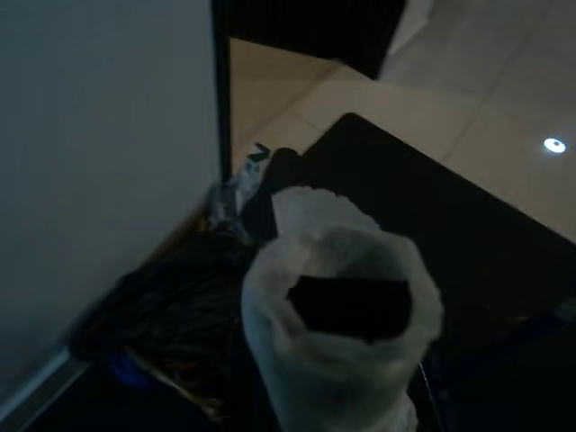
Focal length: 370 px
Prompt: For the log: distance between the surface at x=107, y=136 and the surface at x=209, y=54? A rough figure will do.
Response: About 18 cm apart.

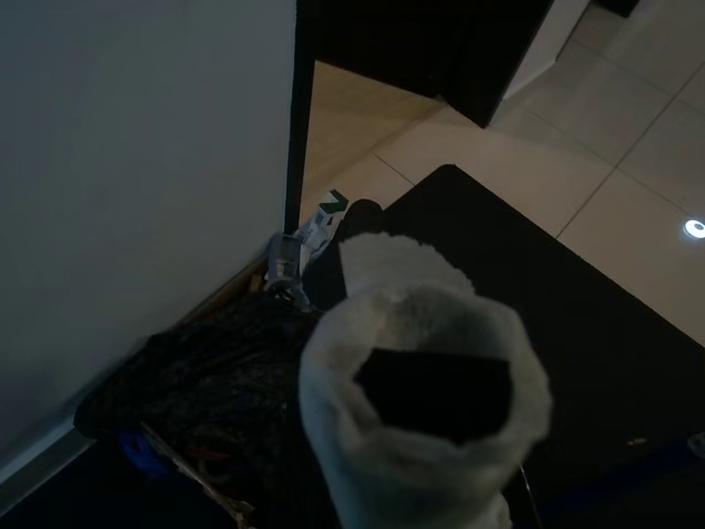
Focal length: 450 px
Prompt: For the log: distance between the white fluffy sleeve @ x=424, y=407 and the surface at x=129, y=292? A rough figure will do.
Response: About 51 cm apart.

